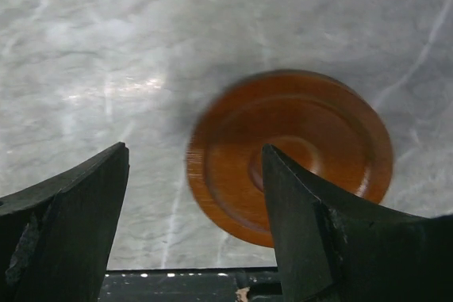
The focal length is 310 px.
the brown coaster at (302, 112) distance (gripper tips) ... 0.059 meters.
